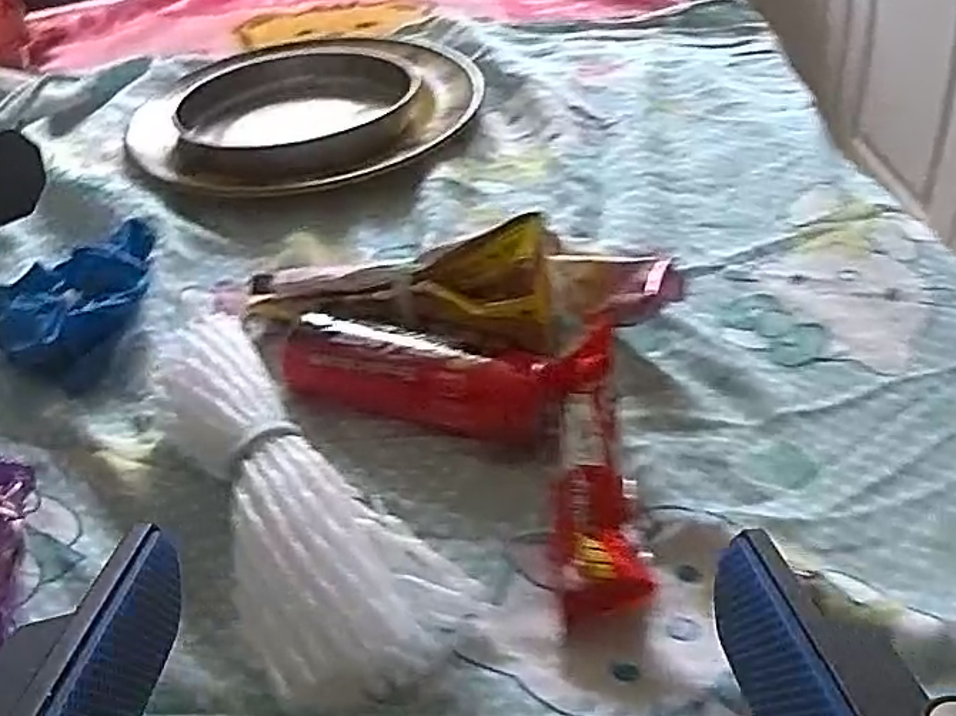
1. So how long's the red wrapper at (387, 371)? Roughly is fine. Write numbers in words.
ten centimetres
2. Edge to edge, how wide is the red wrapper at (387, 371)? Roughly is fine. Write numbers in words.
three centimetres
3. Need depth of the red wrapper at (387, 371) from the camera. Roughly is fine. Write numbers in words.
twenty-nine centimetres
